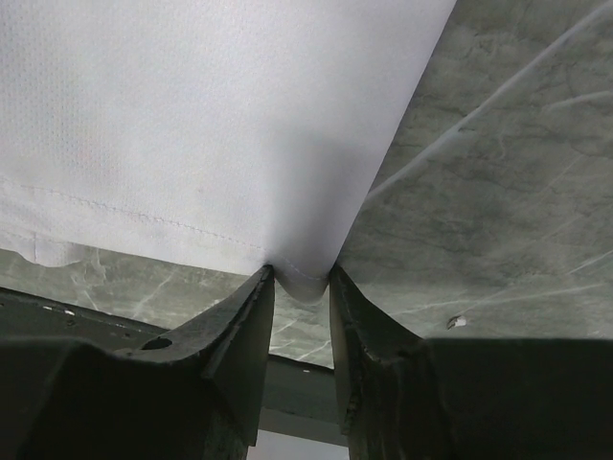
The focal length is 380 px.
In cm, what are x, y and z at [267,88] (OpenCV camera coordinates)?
(-1.2, -3.6, 9.8)

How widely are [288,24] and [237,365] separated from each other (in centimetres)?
7.7

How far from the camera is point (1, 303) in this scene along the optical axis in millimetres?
196

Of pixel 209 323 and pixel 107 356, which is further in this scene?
pixel 209 323

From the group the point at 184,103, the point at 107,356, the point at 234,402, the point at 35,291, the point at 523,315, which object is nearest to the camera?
the point at 107,356

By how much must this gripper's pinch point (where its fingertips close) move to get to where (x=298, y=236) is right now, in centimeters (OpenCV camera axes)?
(0.0, -1.6, -1.3)

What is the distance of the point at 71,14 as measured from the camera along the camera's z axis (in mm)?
89

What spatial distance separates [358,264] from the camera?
0.145 metres

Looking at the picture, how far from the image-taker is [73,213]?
0.140m

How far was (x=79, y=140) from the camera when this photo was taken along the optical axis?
116mm

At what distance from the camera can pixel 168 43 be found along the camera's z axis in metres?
0.092

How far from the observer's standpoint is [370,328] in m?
0.085

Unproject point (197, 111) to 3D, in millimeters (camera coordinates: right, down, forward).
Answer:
(-33, -33, 105)

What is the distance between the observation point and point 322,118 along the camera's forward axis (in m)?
0.102

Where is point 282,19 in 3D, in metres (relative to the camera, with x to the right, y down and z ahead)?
(-0.007, -0.048, 0.085)

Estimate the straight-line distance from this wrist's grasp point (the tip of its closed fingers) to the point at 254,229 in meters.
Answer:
0.028

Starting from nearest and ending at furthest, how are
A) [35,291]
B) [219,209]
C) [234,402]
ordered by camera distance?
[234,402] < [219,209] < [35,291]

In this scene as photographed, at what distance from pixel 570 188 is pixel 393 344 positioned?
0.078 meters

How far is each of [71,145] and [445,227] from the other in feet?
0.406

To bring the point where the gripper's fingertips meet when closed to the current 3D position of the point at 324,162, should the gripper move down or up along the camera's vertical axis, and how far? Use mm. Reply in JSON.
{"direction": "up", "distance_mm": 38}

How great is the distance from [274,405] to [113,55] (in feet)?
0.752

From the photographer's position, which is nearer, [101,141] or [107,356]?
[107,356]

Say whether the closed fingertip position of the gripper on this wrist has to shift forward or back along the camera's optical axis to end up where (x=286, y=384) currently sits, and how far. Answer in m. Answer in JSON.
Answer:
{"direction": "forward", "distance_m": 0.080}

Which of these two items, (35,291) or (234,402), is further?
(35,291)

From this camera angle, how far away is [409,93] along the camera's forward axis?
0.095m

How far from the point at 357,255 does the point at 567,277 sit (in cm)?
7.7
